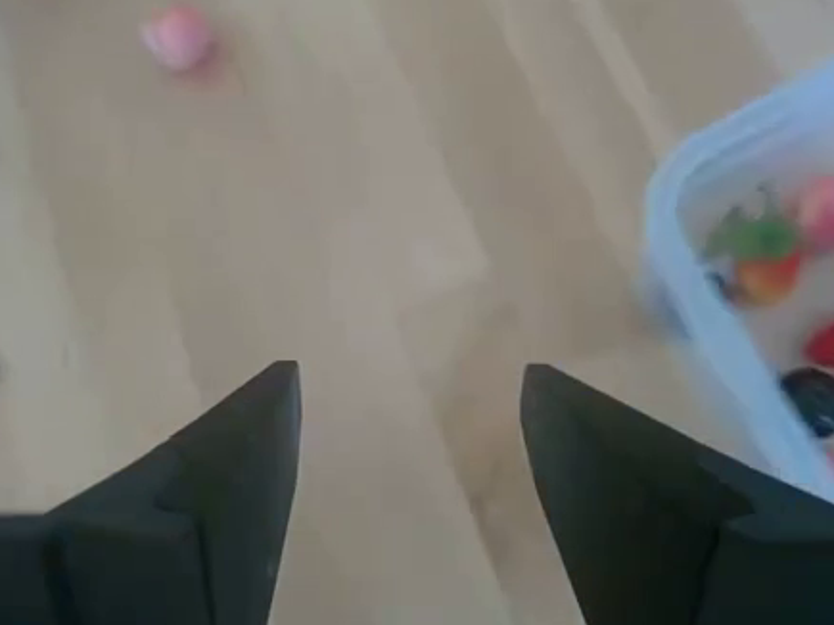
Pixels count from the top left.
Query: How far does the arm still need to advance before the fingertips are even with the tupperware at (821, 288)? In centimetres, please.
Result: 13.4 cm
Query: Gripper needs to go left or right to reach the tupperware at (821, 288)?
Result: right
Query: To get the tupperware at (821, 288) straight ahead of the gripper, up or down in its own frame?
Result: down
